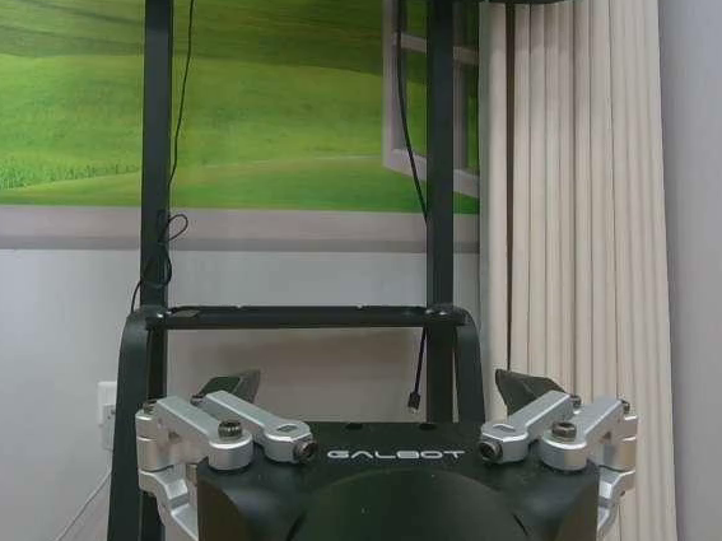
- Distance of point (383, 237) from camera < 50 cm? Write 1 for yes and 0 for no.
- 0
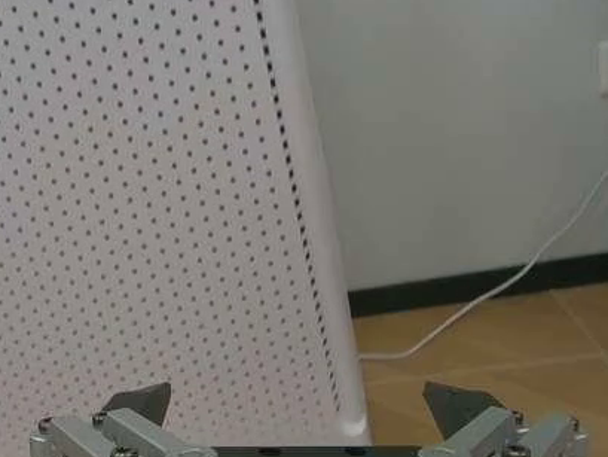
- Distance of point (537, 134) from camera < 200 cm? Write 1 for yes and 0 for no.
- 1
